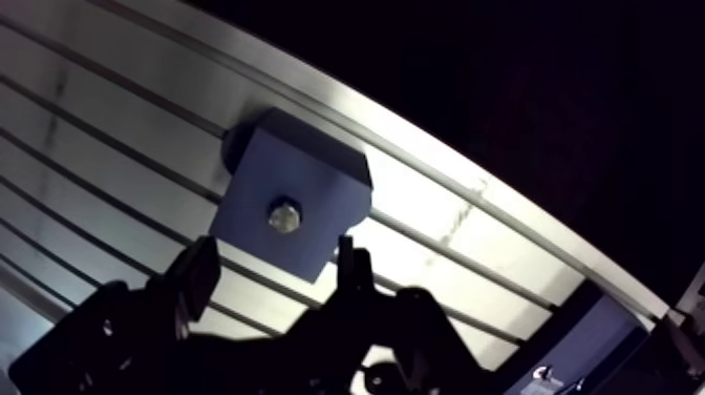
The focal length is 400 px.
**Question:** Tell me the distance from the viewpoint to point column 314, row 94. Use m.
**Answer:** 0.273 m

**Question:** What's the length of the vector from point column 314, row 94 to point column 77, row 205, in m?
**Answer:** 0.236 m

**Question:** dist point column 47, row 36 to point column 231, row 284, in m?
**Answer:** 0.273 m

